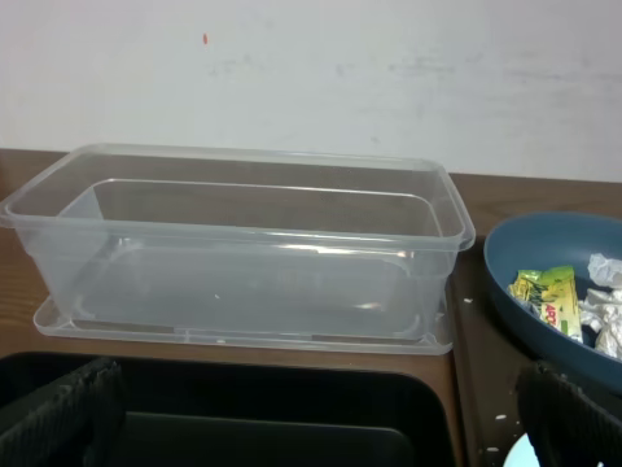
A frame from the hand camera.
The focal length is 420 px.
Query: Which of the image's two halves, left or right, should you print if you want the part of the dark blue bowl at pixel (544, 240) out of the print?
Result: left
Query: To push the dark blue bowl at pixel (544, 240) off the nearer of the photo's left and right edges, which side of it do I poke, left or right?
Result: left
